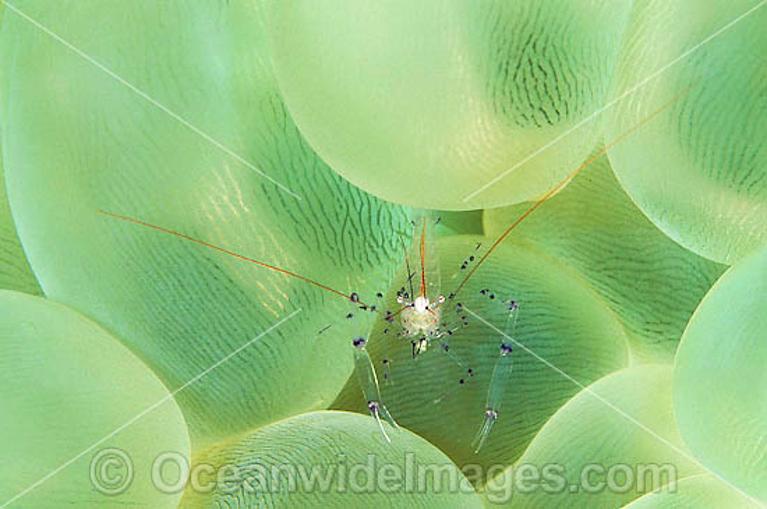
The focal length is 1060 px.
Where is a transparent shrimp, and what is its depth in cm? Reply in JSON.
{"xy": [424, 303], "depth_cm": 5.9}
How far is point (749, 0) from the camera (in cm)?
4.7
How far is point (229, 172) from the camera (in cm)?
5.0
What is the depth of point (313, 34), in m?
0.045
